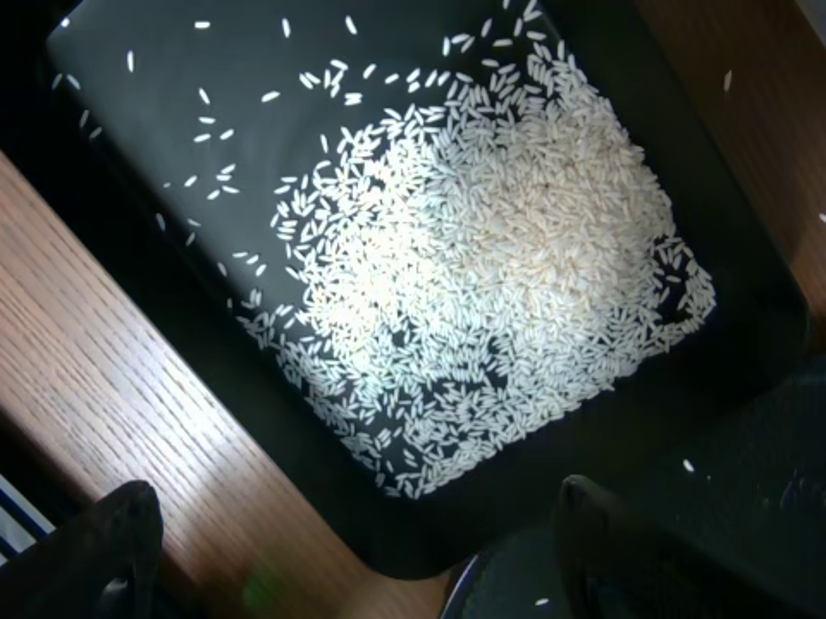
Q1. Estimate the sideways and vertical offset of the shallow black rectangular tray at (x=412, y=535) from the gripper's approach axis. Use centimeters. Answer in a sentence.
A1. To center the shallow black rectangular tray at (x=412, y=535) on the tool axis, the gripper moves 2.6 cm to the right and 12.5 cm down.

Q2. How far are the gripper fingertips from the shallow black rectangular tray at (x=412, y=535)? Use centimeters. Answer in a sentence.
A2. The gap between the jaw tips and the shallow black rectangular tray at (x=412, y=535) is about 16.7 cm.

